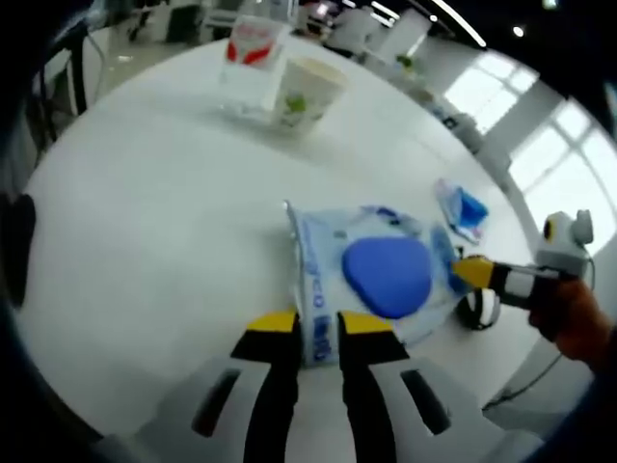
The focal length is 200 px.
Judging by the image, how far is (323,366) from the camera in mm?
106

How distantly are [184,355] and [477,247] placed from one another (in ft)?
1.433

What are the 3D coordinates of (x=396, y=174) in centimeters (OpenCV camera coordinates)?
(11.2, -7.3, 26.4)

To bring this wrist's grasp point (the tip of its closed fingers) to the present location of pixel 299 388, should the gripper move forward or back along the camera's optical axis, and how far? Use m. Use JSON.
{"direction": "back", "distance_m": 0.030}

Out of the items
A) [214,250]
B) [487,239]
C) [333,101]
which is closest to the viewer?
[214,250]

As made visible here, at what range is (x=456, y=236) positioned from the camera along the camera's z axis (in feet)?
0.874

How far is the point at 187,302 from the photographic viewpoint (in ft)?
0.308

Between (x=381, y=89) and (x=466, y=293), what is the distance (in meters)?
0.672

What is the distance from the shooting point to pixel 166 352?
0.073 meters

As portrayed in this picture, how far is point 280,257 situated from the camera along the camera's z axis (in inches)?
5.26

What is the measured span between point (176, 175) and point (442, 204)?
0.358 metres

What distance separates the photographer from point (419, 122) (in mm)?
550

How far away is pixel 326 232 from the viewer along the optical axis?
15.1 centimetres

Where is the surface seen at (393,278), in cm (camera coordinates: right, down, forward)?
(6.3, 4.2, 15.5)

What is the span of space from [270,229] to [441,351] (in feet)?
0.653

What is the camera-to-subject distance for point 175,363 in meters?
0.073

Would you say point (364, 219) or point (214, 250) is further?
point (364, 219)

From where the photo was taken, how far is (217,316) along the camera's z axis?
3.86 inches

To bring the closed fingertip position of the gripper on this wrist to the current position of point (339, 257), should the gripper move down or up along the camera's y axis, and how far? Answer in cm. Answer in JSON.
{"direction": "up", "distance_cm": 2.8}

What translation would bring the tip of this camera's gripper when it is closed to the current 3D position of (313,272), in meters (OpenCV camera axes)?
(0.001, -0.022, 0.002)

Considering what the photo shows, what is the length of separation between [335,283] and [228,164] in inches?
4.88

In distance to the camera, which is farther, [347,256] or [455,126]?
[455,126]

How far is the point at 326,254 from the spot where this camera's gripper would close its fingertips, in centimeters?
3.8

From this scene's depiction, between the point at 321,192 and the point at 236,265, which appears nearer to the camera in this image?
the point at 236,265

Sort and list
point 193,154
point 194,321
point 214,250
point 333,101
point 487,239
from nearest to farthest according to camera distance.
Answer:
point 194,321 < point 214,250 < point 193,154 < point 333,101 < point 487,239

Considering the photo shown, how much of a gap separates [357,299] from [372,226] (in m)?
0.069

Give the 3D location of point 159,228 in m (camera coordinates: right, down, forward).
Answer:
(-0.100, 0.001, 0.104)
